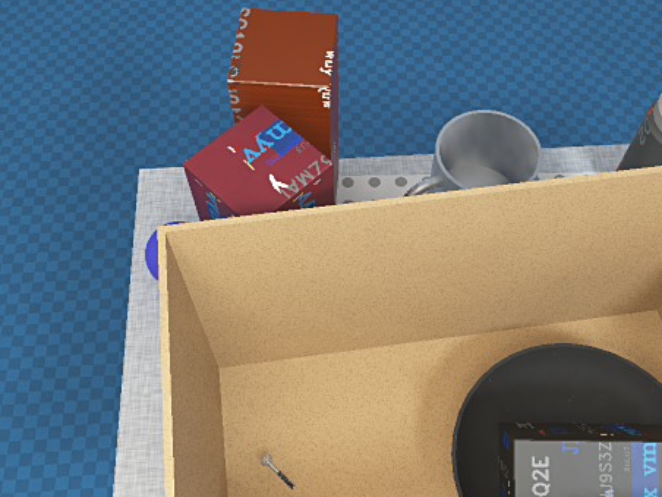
How far away from the viewer does the box near <611, 488> sit (cm)?
Answer: around 46.8 centimetres
Would you say the spot at pixel <243, 37> sits under 20 centimetres away from the camera? Yes or no?
Answer: no
Which of the spot at pixel <533, 271> and the spot at pixel <176, 214> is at the greater distance from the camera?
Answer: the spot at pixel <176, 214>
